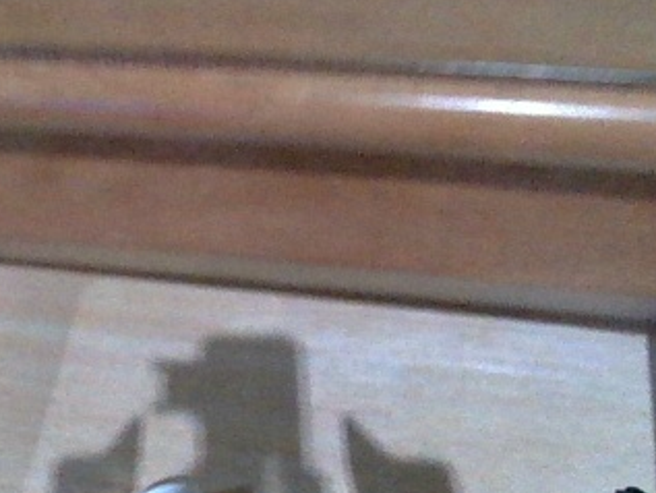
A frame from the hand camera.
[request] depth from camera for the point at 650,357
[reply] 15.9 inches
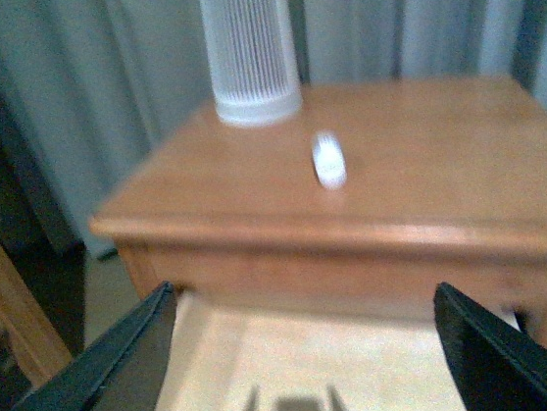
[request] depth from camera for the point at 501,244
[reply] 11.1 inches
